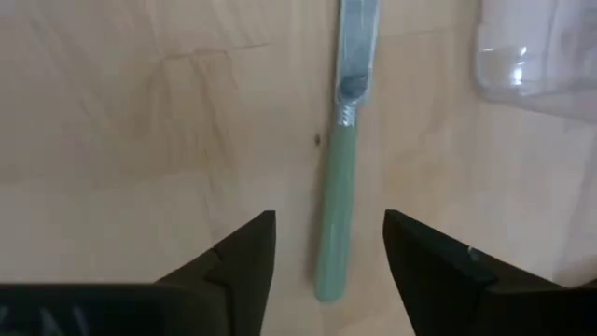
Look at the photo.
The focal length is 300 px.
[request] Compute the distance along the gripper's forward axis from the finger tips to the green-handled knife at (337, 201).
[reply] about 4.7 cm
